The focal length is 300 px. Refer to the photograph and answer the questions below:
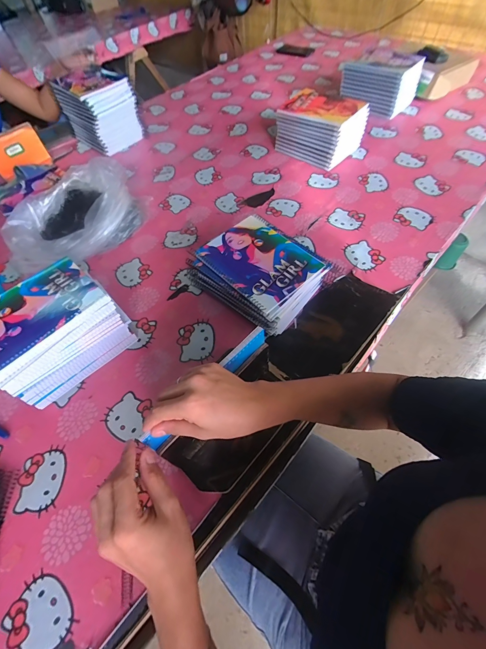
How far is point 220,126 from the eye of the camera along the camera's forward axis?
3.456 feet

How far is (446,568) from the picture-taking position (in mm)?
205

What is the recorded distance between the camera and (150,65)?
211.0cm

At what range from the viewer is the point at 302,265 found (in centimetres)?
53.4

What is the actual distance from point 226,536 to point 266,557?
12.8 cm

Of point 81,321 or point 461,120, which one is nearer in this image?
point 81,321

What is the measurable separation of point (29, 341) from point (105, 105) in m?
0.838

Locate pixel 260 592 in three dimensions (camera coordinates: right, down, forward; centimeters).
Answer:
(2.9, 44.4, 50.3)

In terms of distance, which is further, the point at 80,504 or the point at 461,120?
the point at 461,120

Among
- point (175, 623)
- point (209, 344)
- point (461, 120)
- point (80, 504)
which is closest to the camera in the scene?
point (175, 623)

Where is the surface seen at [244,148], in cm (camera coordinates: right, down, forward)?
(0.4, -56.0, 95.0)

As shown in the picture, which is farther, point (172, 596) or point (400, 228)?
point (400, 228)

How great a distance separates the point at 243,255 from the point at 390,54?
1011 mm

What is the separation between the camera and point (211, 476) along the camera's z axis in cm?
44.2

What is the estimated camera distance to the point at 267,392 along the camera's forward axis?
0.343m

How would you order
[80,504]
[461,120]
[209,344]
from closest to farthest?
1. [80,504]
2. [209,344]
3. [461,120]

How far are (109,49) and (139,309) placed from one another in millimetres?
2196

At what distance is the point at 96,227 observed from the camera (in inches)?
26.79

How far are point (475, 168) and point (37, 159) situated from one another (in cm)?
133.7

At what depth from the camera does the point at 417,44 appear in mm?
1449

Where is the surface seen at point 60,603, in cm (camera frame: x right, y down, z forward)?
(-23.1, 35.4, 38.8)

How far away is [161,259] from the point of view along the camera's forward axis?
0.707 meters

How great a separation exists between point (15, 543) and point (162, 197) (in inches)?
31.02
